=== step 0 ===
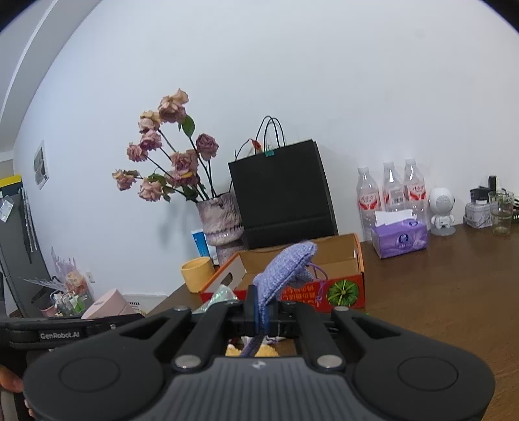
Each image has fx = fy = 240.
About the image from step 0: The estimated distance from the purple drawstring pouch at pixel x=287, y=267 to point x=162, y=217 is 0.955 meters.
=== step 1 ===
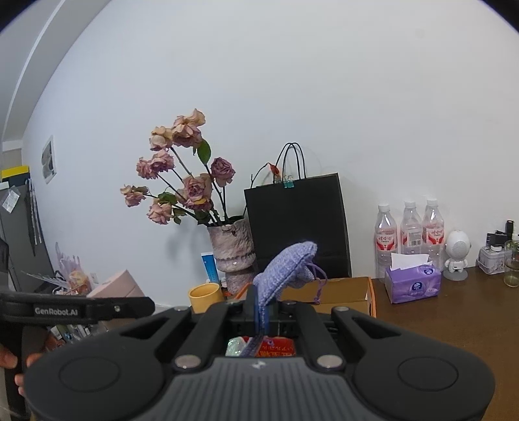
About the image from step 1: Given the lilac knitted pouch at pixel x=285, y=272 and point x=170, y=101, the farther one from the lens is point x=170, y=101.
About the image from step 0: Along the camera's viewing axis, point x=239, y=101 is 0.704 meters out.
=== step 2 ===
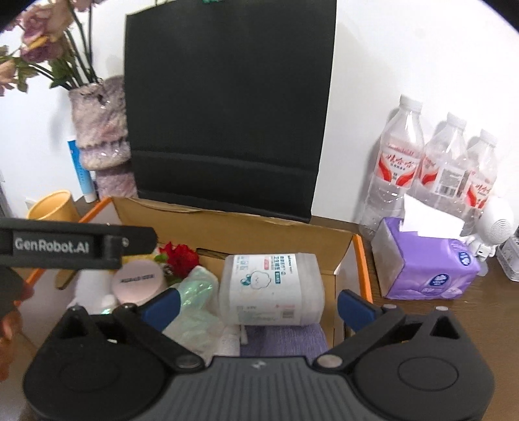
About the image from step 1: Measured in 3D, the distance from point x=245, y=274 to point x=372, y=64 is 0.746 meters.
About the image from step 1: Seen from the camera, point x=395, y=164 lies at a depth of 0.566 meters.
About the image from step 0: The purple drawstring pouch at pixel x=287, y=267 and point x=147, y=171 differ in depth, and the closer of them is the purple drawstring pouch at pixel x=287, y=267.
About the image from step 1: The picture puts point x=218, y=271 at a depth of 0.818 meters.
